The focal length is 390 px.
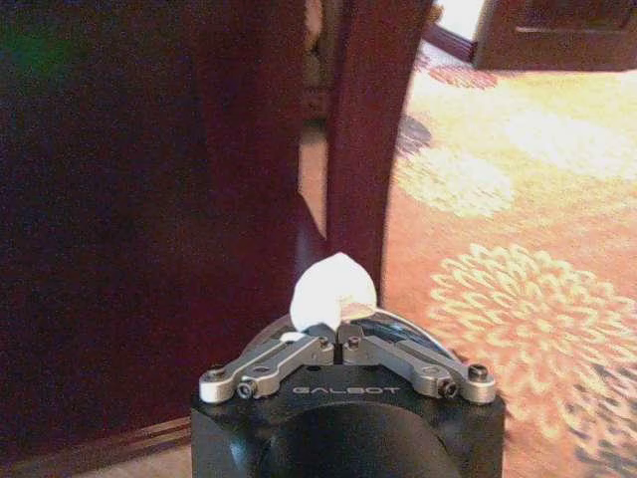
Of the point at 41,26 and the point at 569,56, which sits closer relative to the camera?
the point at 41,26

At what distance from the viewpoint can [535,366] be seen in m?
0.657

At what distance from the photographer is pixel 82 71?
58.3cm

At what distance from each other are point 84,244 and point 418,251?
66.8 centimetres

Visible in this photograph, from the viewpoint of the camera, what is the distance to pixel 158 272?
678mm

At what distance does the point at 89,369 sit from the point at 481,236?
812 mm

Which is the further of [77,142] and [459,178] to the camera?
[459,178]

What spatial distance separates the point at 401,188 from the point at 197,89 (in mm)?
581

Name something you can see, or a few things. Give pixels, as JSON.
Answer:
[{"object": "crumpled white paper wad", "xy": [333, 289]}]

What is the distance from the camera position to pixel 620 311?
2.479 feet

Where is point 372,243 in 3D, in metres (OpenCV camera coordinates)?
(0.068, 0.003, 0.455)

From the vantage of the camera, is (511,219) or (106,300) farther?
(511,219)

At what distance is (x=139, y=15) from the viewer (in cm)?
56.4

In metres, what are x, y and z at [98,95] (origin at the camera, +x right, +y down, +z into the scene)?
(-0.340, -0.230, 0.608)

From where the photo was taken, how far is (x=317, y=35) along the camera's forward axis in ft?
3.197

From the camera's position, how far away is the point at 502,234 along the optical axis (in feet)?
2.981

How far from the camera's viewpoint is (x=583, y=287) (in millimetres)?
796

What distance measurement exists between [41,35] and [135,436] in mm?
568
